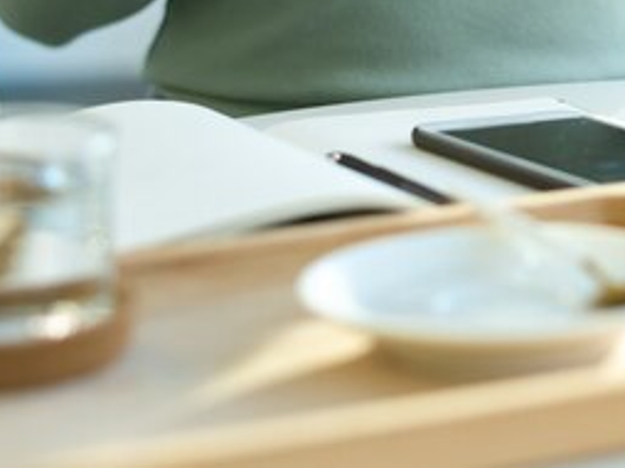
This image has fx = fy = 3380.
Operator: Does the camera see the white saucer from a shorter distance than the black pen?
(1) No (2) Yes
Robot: (2) Yes
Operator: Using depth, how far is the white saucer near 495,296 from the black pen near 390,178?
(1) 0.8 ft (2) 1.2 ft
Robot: (1) 0.8 ft
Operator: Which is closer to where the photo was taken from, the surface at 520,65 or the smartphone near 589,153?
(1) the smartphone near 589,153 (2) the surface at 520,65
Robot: (1) the smartphone near 589,153
